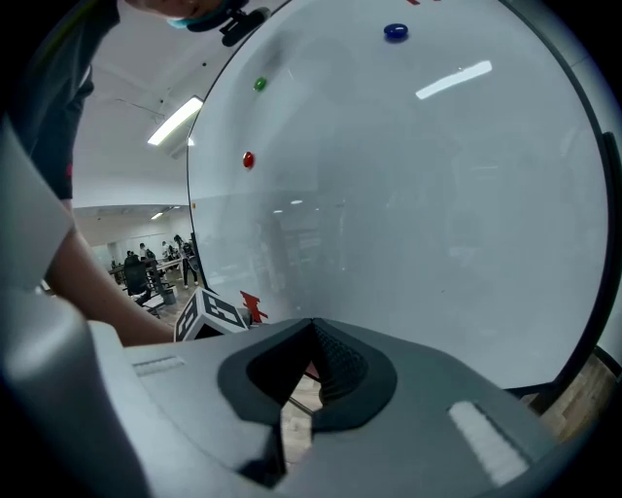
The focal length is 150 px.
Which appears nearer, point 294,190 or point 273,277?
point 294,190

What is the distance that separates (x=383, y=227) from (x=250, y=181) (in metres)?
0.25

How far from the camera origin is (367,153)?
0.13 metres

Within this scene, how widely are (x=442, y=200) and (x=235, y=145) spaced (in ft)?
1.26

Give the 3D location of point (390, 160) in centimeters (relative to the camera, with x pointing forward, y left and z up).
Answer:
(11.9, -7.4, 8.4)

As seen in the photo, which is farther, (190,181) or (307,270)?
(190,181)

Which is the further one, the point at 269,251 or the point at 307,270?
the point at 269,251

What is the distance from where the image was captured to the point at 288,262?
234 mm

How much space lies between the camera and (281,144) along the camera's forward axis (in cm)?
19.2

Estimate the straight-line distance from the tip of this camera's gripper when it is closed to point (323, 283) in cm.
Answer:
9.5

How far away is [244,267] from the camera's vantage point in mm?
341

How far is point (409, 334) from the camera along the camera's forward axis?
5.44 inches

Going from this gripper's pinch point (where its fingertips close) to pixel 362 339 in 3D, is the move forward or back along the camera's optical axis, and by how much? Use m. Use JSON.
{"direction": "back", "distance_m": 0.036}

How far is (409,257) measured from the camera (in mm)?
128

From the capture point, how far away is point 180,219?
364.0 centimetres

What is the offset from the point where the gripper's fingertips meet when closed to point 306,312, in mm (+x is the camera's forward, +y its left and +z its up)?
(128, 3, -56)

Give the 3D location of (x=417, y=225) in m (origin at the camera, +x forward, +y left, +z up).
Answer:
(0.118, -0.097, 0.021)

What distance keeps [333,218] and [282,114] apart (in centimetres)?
18.7

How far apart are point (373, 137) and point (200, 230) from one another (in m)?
0.71

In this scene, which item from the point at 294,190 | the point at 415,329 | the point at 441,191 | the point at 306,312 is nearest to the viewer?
the point at 441,191

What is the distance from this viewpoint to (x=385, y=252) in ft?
0.47

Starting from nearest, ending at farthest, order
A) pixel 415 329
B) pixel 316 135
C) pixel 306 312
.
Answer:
pixel 415 329 → pixel 316 135 → pixel 306 312

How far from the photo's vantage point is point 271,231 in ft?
0.80

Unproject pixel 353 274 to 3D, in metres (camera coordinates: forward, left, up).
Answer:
(0.170, -0.048, -0.032)

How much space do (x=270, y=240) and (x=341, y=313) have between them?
16.5cm

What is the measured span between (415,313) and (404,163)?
153 mm

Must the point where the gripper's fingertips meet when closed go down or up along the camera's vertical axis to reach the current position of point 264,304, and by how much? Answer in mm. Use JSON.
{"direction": "down", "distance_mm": 78}
